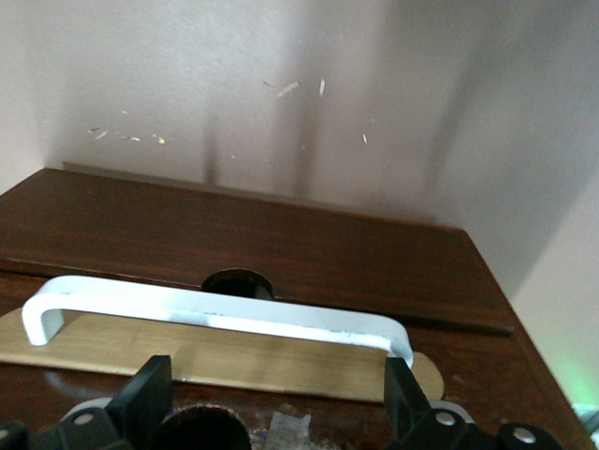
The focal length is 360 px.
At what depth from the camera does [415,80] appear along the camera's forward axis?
240mm

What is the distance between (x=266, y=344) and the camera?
0.566 feet

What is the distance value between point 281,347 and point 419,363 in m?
0.069

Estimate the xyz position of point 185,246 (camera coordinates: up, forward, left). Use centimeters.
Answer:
(-1.1, 22.4, 7.2)

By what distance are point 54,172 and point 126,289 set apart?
0.184 m

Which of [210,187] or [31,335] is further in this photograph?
[210,187]

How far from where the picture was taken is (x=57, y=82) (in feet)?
0.808

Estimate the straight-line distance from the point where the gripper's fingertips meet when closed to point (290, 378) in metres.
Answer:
0.007

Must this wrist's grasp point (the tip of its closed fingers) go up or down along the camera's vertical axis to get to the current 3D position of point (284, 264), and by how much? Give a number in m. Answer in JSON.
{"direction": "up", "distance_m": 0.040}

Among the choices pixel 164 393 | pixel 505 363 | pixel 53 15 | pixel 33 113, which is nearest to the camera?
pixel 164 393

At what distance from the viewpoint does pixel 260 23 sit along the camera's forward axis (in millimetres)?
224

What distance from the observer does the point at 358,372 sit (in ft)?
0.550

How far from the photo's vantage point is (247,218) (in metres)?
0.261

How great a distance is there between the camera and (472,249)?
10.89 inches

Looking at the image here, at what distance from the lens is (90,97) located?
0.251 meters

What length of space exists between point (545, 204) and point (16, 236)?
1.214ft

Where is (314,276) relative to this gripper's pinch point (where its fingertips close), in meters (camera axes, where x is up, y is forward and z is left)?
(0.034, 0.054, -0.018)

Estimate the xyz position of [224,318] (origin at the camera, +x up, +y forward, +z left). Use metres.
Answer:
(-0.036, 0.146, 0.032)

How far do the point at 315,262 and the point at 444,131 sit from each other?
0.436 ft

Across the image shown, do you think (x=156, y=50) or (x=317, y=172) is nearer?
(x=156, y=50)

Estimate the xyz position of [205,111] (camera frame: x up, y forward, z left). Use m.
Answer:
(0.083, 0.255, 0.068)

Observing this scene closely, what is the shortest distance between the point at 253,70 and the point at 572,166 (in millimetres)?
245

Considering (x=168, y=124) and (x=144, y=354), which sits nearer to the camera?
(x=144, y=354)

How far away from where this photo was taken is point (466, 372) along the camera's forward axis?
0.180 metres

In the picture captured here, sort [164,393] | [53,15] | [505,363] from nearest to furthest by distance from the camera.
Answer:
1. [164,393]
2. [505,363]
3. [53,15]

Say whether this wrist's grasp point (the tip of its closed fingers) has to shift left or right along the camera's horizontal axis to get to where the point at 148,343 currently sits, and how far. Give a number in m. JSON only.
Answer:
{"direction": "left", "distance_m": 0.060}

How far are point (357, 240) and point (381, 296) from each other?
0.058m
